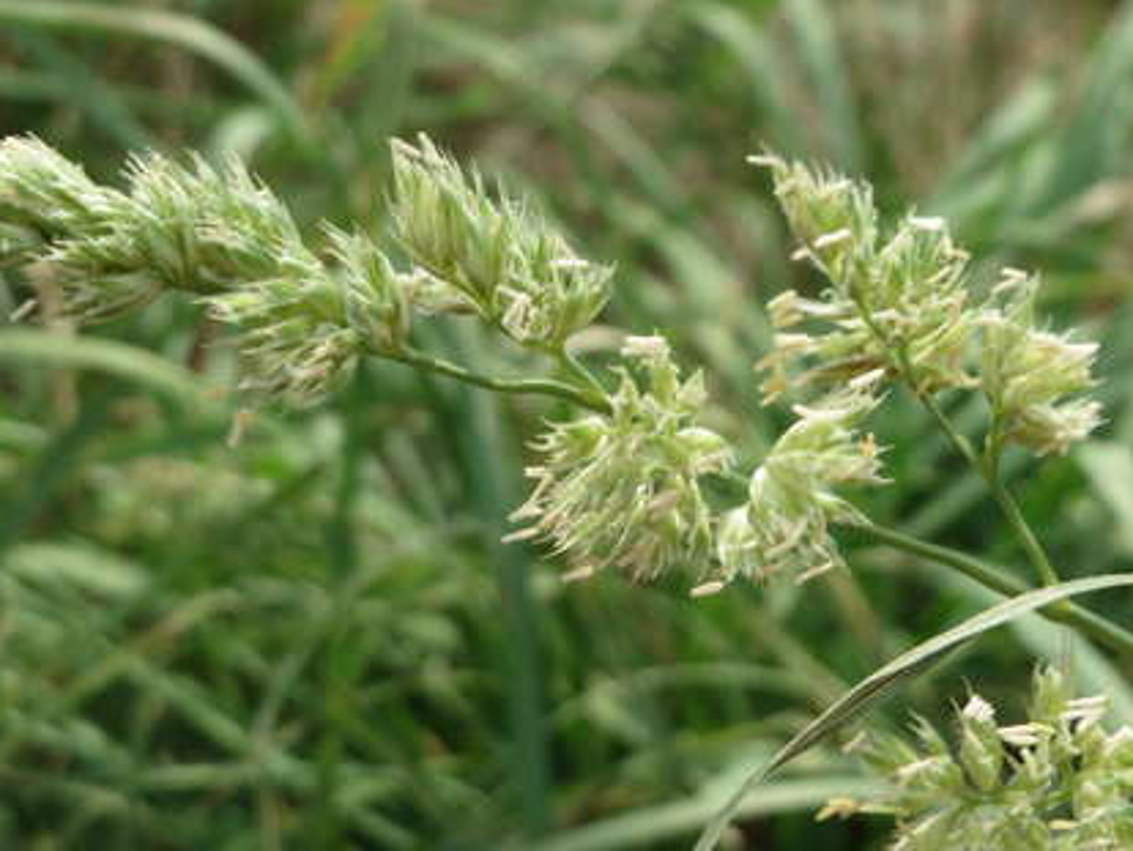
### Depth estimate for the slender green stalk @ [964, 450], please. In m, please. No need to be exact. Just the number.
0.25

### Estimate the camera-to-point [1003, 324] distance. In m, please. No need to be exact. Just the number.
0.24

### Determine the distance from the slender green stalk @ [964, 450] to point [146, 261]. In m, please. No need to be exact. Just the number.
0.07

